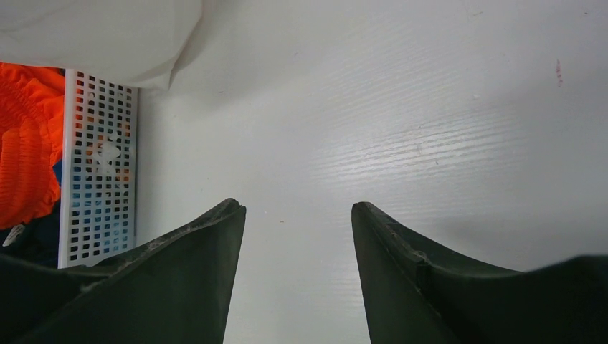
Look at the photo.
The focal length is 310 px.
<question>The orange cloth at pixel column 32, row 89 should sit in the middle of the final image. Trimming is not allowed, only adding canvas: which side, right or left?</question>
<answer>Left.</answer>
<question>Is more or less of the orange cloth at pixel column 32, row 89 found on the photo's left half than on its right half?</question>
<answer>More.</answer>
